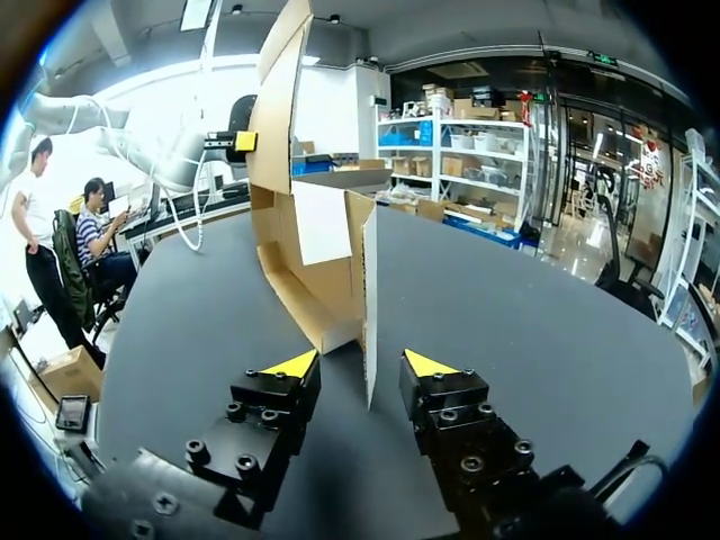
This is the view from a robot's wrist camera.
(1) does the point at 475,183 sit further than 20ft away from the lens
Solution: no
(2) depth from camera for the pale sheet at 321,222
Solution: 0.5ft.
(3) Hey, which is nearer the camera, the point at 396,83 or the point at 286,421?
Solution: The point at 286,421, I think.
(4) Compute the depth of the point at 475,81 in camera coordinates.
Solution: Its depth is about 8.8ft.
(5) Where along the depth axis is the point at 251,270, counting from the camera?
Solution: The camera is 1.1ft from the point at 251,270.
